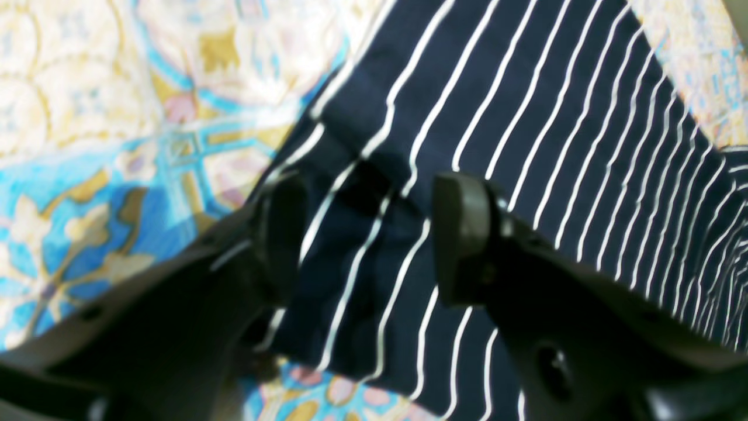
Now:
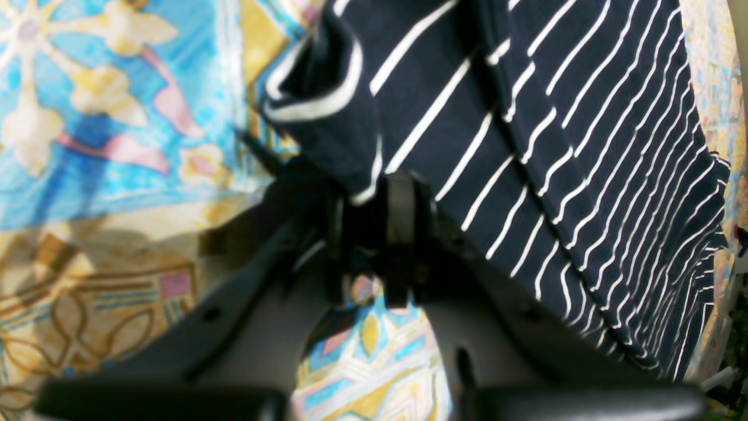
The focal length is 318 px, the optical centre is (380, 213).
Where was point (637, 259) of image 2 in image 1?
[653, 283]
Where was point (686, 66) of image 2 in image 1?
[665, 79]
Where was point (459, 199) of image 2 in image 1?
[411, 299]
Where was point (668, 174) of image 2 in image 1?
[669, 189]
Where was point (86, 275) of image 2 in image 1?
out of view
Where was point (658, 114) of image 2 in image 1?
[636, 138]
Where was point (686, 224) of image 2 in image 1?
[709, 230]
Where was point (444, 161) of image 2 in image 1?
[388, 274]
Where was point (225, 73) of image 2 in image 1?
hidden
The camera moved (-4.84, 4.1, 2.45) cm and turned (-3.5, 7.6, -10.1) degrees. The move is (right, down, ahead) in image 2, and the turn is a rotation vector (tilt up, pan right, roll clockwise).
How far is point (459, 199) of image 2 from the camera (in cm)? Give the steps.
Same point in image 1: (411, 299)
Lens distortion: small
Without the rotation = (411, 299) rotated by (3.5, -7.6, 10.1) degrees = (355, 279)
Shift in x = 355 - 459 = -104 px
Pixels from centre = 355 - 380 = -25 px
Depth = (focal length * move right - pixels from centre * move ahead) / shift = (318 * (-4.84) - (-25) * 2.45) / (-104) = (-1539.12 - (-61.25)) / (-104) = -1477.87 / (-104) = 14.2 cm
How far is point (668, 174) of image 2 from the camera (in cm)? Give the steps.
Same point in image 1: (669, 189)
Lens distortion: small
Without the rotation = (669, 189) rotated by (3.5, -7.6, 10.1) degrees = (602, 216)
Shift in x = 602 - 668 = -66 px
Pixels from centre = 602 - 380 = 222 px
Depth = (focal length * move right - pixels from centre * move ahead) / shift = (318 * (-4.84) - 222 * 2.45) / (-66) = (-1539.12 - 543.9) / (-66) = -2083.02 / (-66) = 31.6 cm
